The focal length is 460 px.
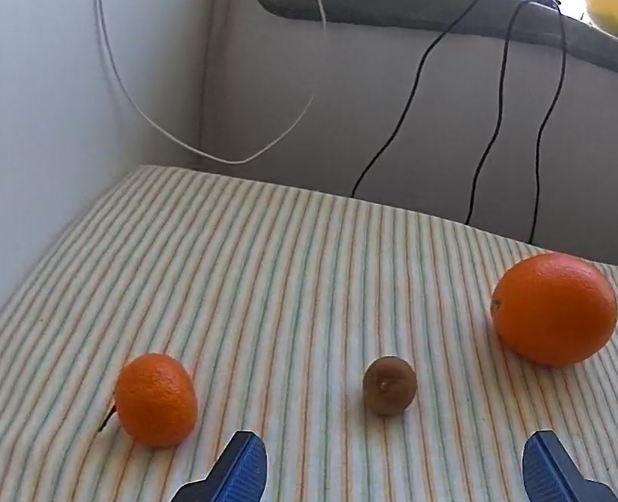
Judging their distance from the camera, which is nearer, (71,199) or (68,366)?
(68,366)

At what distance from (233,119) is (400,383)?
1.255 ft

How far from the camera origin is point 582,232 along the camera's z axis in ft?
1.648

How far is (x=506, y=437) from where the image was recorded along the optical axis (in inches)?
7.60

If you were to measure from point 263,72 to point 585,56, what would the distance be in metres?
0.334

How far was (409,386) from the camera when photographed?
0.194 meters

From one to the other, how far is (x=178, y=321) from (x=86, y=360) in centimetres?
5.2

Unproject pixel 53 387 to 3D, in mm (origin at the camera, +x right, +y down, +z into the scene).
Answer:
(-122, 57, 185)

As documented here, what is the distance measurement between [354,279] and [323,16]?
286 millimetres

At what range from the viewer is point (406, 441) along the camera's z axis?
189 millimetres

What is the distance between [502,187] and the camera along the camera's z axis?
0.481 meters

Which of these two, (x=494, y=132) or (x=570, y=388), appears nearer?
(x=570, y=388)

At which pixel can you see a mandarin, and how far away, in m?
(155,399), 0.161 m

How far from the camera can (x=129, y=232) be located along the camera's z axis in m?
0.285

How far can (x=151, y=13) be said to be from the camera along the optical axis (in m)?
0.322

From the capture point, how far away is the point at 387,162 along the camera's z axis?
480 mm

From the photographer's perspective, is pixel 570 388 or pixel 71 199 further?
pixel 71 199

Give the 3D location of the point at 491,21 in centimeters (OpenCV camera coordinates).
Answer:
(16.5, -23.3, 39.1)

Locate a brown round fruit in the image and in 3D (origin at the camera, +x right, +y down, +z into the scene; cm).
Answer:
(390,386), at (3.5, 5.8, 19.2)
